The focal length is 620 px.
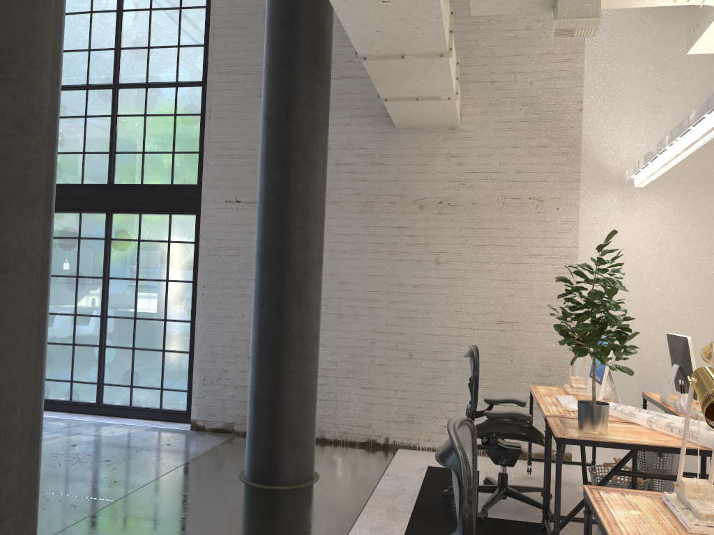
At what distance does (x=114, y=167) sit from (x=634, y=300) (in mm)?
5452

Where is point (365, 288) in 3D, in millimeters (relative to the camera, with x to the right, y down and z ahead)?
(82, 104, 5850)

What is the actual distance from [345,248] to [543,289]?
1.86 meters

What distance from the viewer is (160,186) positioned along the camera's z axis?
6.61 m

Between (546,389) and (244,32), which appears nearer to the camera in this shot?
(546,389)

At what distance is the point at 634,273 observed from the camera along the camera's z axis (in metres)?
5.37

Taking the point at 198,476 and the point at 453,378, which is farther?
the point at 453,378

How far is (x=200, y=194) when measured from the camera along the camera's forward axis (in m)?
6.51

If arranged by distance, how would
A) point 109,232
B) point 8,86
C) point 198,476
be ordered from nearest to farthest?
point 8,86
point 198,476
point 109,232

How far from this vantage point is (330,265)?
5.93 metres

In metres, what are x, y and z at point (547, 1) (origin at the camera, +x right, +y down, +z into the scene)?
(1.06, -1.54, 3.44)

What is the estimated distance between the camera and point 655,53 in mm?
5395

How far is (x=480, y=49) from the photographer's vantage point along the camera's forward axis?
571 centimetres

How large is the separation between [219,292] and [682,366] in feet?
13.5

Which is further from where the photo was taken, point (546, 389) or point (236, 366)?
point (236, 366)

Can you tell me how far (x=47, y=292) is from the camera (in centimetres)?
183

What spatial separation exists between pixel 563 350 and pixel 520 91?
2362 mm

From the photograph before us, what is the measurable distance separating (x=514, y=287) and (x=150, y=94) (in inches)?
173

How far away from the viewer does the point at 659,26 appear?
540 cm

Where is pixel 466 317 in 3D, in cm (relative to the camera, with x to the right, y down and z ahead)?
(100, 37, 565)

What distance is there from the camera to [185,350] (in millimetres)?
6553

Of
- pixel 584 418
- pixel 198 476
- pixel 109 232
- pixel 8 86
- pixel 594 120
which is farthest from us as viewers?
pixel 109 232

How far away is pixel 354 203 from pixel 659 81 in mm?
2885
